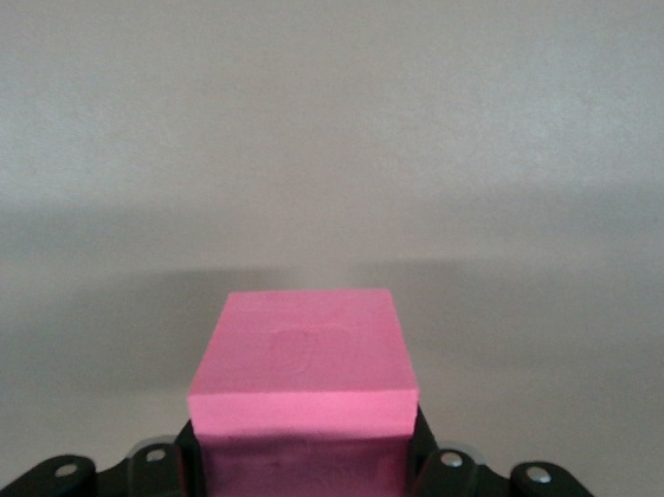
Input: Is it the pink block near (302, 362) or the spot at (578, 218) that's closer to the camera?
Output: pink block near (302, 362)
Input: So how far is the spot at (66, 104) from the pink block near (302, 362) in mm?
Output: 241
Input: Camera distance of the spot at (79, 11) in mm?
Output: 268
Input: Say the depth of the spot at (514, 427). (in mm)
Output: 326
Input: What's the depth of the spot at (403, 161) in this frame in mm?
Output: 290
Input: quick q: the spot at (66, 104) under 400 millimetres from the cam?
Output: Yes
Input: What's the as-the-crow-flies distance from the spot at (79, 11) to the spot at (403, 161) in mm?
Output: 209
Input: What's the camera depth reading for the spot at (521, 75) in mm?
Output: 285
